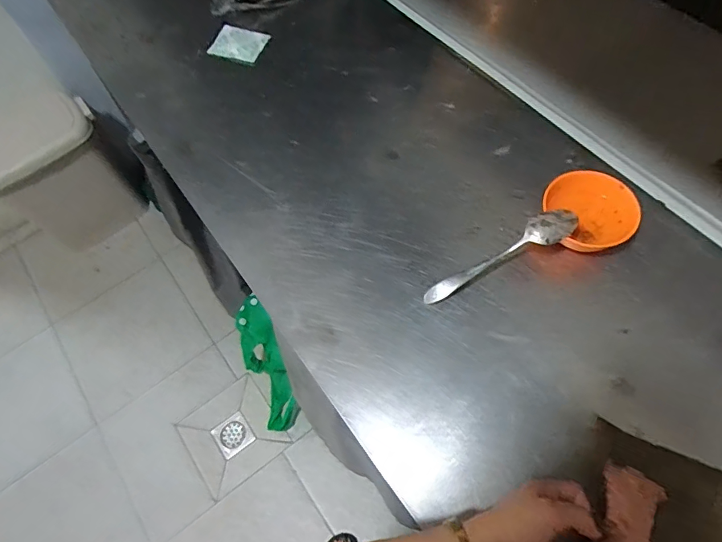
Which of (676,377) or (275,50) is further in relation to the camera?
(275,50)

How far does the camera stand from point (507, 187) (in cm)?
61.0

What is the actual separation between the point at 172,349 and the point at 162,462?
422mm

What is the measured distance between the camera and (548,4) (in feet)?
2.488

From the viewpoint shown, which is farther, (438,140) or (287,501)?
(287,501)

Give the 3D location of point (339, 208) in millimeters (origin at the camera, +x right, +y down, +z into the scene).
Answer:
(-29, -84, 610)

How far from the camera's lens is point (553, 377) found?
489mm

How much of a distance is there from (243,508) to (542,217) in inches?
42.90

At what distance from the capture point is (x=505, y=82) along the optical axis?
0.692m

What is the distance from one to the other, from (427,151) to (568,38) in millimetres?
348

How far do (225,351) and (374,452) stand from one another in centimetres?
99.0

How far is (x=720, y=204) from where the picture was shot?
58.0 cm

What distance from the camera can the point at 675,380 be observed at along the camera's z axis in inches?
18.81

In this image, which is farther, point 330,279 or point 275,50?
point 275,50

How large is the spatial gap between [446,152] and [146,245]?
1.219 metres

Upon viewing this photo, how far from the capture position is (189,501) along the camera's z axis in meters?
1.209

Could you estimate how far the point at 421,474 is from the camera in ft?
1.519

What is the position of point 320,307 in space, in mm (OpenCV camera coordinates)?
(-49, 44, 546)

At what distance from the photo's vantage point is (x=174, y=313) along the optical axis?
1.533 meters

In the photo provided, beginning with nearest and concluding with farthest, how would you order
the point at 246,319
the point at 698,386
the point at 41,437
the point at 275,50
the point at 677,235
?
the point at 698,386 → the point at 677,235 → the point at 275,50 → the point at 246,319 → the point at 41,437

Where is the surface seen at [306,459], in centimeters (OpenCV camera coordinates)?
(-15.0, 51.5, 123.4)

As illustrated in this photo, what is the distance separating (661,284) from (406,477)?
0.369m

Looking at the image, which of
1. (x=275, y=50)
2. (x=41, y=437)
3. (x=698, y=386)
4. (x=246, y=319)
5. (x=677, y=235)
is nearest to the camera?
(x=698, y=386)
